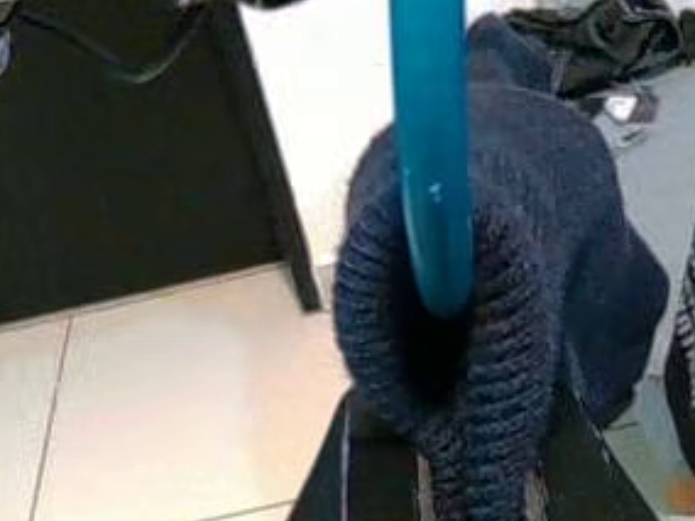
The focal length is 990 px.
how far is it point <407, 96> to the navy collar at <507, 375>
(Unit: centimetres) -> 2.2 centimeters
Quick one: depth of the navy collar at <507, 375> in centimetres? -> 7.2 centimeters
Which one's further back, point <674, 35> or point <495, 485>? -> Point <674, 35>
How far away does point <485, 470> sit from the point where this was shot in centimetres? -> 7.2 centimeters
